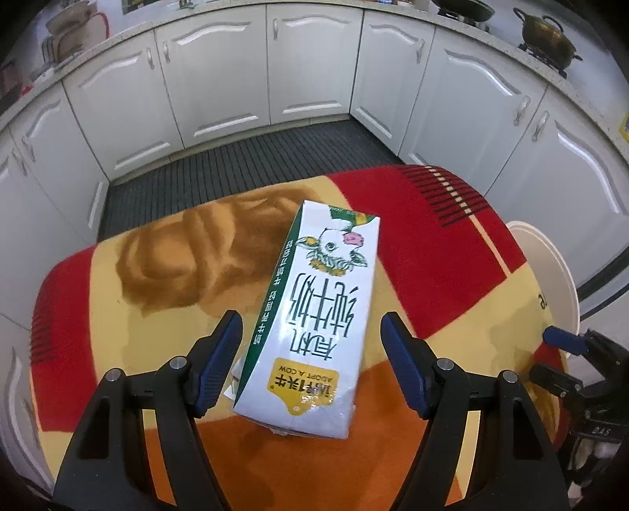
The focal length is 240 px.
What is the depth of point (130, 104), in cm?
64.5
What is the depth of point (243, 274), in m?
0.171
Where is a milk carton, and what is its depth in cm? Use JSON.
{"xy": [302, 363], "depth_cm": 8.9}
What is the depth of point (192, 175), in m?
0.952
